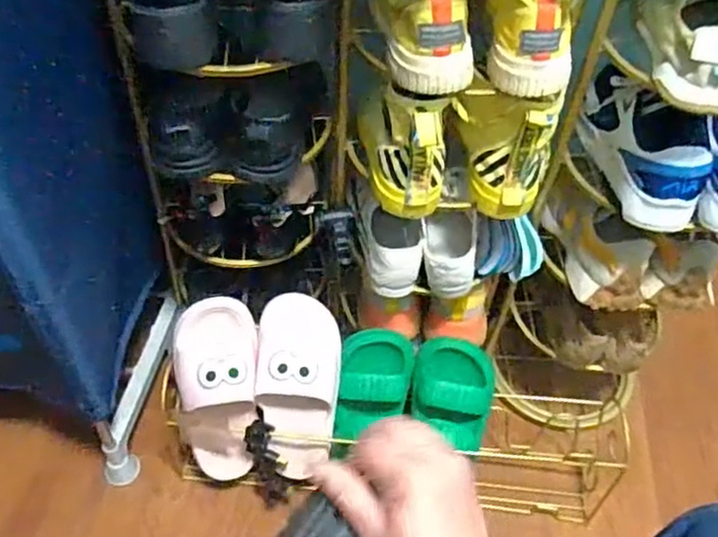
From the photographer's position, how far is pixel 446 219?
84.9 centimetres

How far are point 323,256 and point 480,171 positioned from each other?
1.152ft

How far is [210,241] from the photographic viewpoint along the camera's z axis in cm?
85.8

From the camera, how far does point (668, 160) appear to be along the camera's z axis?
2.235ft

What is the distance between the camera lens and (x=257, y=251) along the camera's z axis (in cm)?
87.0

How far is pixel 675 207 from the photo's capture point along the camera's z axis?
2.220 ft

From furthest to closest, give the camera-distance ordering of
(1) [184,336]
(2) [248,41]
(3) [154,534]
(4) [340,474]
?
(3) [154,534], (1) [184,336], (2) [248,41], (4) [340,474]

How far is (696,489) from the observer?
101.6 cm

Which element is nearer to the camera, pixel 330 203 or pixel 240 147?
pixel 240 147

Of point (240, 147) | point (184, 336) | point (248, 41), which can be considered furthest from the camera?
point (184, 336)

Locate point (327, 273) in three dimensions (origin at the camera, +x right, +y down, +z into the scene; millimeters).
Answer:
(-48, 7, 1007)

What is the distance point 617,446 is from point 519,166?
0.43 meters

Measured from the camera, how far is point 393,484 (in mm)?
424

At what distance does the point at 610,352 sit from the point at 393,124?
0.48m

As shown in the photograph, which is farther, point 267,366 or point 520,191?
point 267,366

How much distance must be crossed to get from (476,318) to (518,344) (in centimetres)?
21.4

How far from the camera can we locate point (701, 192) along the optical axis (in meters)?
0.70

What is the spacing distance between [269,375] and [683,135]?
56.9 cm

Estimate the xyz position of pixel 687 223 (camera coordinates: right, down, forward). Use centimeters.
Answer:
(35.0, -4.9, 69.8)

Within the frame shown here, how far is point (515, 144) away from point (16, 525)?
840 millimetres

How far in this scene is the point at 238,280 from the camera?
1.01 meters

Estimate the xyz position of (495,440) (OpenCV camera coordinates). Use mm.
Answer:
(216, 272, 1034)

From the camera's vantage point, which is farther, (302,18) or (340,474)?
(302,18)
